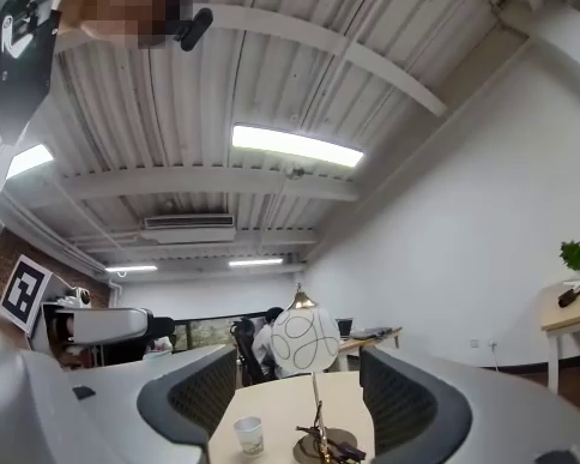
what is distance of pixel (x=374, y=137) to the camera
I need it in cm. 215
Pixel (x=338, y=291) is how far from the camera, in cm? 349
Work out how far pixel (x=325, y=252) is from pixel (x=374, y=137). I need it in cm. 256
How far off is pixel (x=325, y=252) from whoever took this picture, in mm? 4013
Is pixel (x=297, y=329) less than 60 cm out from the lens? Yes.
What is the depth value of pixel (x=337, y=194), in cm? 271
